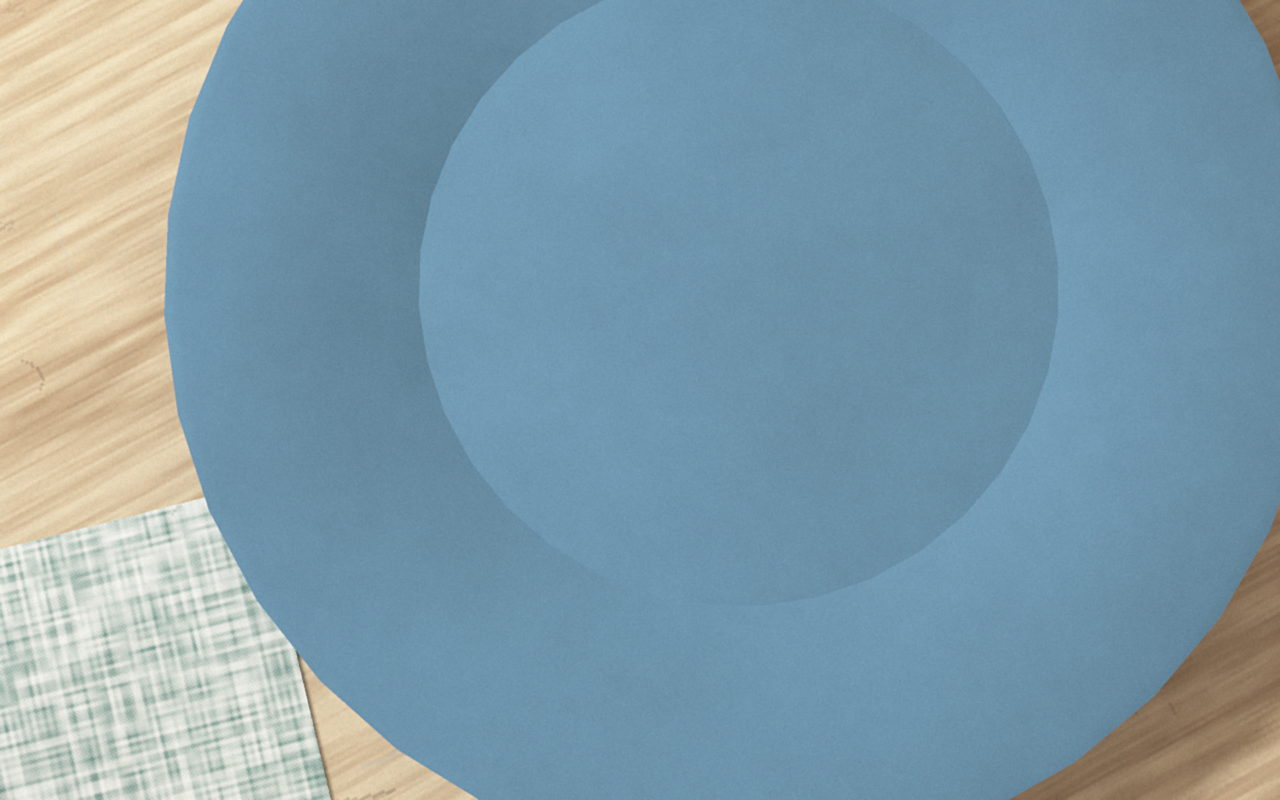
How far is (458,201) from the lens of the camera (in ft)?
1.113

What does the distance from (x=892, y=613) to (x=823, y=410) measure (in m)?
0.045

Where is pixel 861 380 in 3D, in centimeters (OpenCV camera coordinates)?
(4.7, -0.4, 33.7)

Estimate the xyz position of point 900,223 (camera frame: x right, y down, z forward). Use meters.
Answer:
(0.056, -0.038, 0.339)

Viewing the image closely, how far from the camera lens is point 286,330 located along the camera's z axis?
329 mm

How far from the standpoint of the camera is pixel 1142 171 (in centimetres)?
33.3

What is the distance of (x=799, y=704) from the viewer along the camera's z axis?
0.325 metres

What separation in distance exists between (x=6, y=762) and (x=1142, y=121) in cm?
27.6

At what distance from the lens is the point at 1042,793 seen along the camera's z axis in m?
0.335

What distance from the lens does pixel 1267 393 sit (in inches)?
12.79

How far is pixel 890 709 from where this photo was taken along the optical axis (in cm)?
32.4

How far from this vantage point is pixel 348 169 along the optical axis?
0.334 metres

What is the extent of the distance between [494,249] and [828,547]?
0.313ft

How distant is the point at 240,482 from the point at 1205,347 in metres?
0.202

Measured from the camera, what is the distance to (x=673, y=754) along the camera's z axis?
0.322 m

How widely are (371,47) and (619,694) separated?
146 mm

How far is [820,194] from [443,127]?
0.082 metres

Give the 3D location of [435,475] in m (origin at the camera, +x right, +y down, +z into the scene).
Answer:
(-0.043, 0.016, 0.333)
